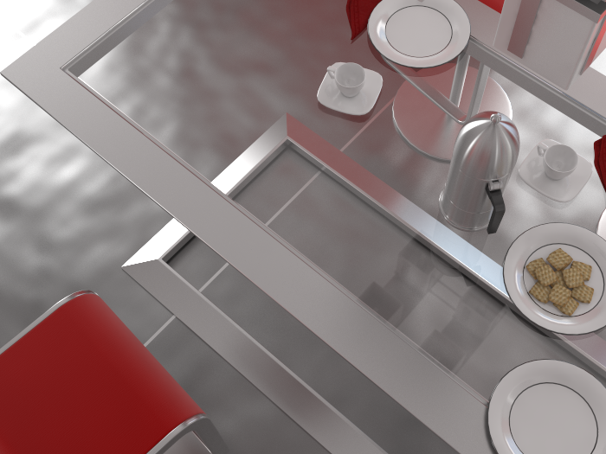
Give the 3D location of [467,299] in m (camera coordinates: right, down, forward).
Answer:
(0.29, 0.13, 1.34)

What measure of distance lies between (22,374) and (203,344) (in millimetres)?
838

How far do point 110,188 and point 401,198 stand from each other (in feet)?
4.85

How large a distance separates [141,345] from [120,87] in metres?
0.55

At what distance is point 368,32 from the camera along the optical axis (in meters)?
1.61

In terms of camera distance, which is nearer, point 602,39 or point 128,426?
point 602,39

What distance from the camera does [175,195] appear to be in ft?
4.81

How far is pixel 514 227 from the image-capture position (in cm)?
140

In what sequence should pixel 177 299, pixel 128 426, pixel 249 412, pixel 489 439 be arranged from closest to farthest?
1. pixel 489 439
2. pixel 128 426
3. pixel 249 412
4. pixel 177 299

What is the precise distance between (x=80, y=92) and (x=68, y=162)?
1.18 metres

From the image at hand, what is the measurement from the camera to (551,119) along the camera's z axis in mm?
1510

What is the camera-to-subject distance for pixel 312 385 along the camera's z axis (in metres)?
2.30

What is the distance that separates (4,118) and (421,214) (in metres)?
1.93

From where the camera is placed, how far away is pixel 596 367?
128cm

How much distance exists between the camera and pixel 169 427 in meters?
1.53

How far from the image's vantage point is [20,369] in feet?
5.23

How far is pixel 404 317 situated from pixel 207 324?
116 cm

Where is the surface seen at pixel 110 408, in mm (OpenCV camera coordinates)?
(-387, 366, 1547)

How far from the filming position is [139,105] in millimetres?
1569

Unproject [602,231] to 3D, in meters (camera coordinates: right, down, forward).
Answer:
(0.55, 0.01, 1.39)

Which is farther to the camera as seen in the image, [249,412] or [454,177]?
[249,412]

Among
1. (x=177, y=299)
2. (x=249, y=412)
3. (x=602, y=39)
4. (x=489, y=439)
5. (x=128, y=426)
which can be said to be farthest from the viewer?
(x=177, y=299)
